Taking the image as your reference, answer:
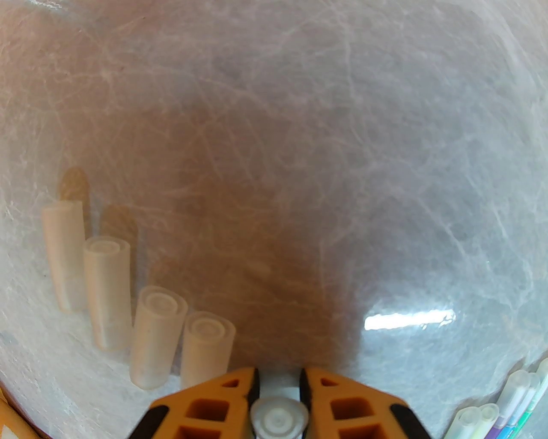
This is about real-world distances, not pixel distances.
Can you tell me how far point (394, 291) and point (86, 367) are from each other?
13.4 centimetres

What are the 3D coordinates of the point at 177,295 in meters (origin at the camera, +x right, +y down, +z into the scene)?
(-0.029, 0.020, 0.085)

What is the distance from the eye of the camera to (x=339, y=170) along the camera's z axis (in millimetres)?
72

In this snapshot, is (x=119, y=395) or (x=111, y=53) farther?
(x=119, y=395)

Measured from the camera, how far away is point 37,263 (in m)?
0.087

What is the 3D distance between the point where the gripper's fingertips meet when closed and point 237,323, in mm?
19

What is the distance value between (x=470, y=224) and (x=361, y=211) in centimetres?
3.8

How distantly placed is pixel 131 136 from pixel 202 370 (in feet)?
0.255

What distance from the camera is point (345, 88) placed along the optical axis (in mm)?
66

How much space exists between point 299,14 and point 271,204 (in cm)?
5.5

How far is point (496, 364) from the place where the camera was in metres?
0.088

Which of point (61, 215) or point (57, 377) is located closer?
point (61, 215)

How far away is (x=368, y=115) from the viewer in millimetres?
68

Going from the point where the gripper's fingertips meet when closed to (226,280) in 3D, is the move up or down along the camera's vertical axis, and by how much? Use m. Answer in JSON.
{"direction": "up", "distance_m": 0.031}

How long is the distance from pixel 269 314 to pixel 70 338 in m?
0.093

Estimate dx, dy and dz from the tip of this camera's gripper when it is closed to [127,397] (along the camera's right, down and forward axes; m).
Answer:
(-0.062, 0.032, 0.011)

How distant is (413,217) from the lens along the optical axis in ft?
0.243

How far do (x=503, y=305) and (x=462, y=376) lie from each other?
0.036 m

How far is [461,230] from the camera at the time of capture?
74 mm

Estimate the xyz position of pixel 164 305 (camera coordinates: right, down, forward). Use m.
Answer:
(-0.032, 0.022, 0.080)

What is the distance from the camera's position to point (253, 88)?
0.068 metres

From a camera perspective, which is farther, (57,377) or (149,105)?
(57,377)

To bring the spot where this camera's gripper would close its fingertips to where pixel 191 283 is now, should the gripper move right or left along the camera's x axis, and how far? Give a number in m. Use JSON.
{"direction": "left", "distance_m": 0.019}

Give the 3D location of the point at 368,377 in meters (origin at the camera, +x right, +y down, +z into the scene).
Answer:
(0.035, 0.053, 0.090)

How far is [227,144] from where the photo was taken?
7.2 cm
